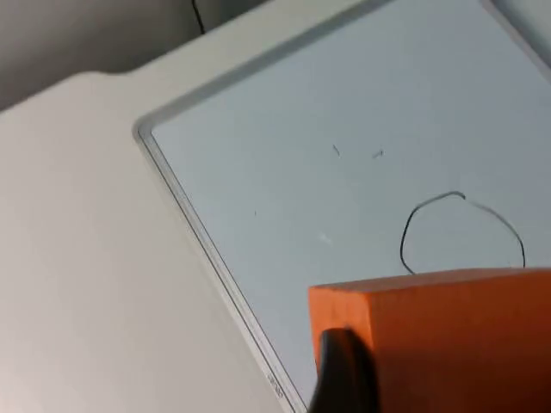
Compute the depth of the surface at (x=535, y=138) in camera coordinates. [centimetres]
50.6
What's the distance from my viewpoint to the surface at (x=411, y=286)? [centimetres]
11.0
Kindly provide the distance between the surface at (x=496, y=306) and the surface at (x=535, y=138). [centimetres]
45.3
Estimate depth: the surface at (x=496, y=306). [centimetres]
10.9
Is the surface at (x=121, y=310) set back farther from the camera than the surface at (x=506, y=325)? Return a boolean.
True
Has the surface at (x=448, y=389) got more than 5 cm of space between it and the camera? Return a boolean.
True
